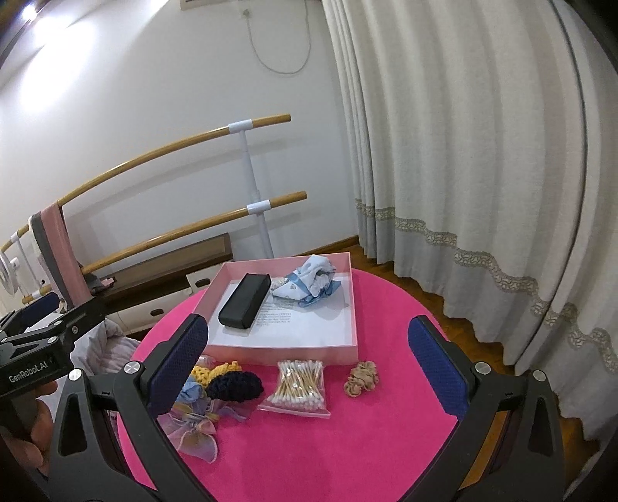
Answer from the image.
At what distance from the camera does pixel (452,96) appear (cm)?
I'd estimate 70.3 centimetres.

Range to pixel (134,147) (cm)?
Looks like 115.9 centimetres.

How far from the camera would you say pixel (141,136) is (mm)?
I'd estimate 1153 millimetres.

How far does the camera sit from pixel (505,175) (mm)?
636 millimetres.

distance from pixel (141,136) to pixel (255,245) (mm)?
I get 1172 millimetres.

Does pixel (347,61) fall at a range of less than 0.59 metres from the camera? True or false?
false

